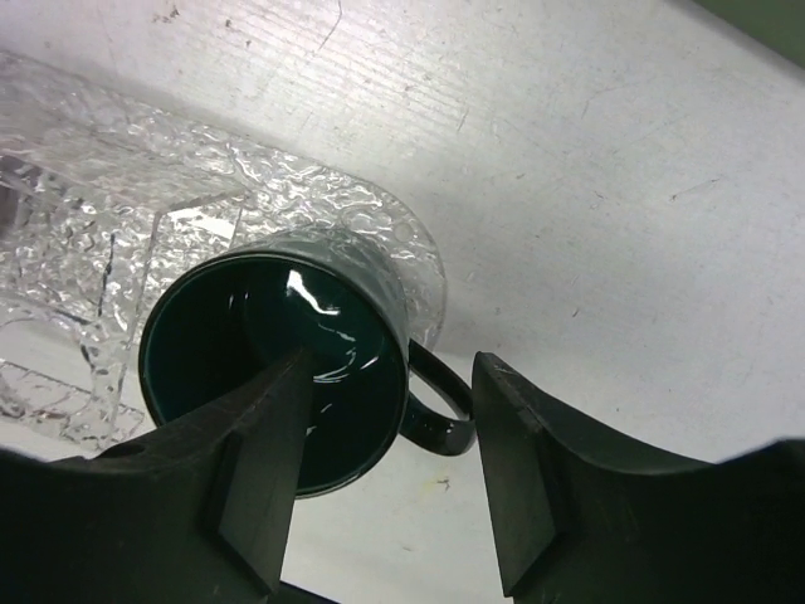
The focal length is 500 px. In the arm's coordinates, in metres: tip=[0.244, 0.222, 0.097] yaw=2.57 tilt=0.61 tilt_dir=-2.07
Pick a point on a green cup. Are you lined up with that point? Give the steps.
Green cup: pixel (342, 330)
Spot straight below the gripper: (391, 355)
Gap right in the image ≈ -0.029 m
Gap up in the image ≈ -0.018 m (measured in the arm's xy plane; from this camera angle, the point appears above the landing spot)
Image right, in the arm's axes = (cos(yaw), sin(yaw)) = (cos(2.57), sin(2.57)) = (-0.841, 0.541)
Image up, in the arm's axes = (-sin(yaw), cos(yaw)) = (-0.541, -0.841)
Move = gap right × image right + gap up × image up = -0.029 × (-0.841, 0.541) + (-0.018) × (-0.541, -0.841) = (0.034, -0.001) m
New position = tip + move = (0.244, 0.222) + (0.034, -0.001) = (0.278, 0.221) m
Distance to move = √(0.034² + (-0.001)²) = 0.034 m
Lined up (within 0.02 m)? 0.034 ≥ 0.02, so no
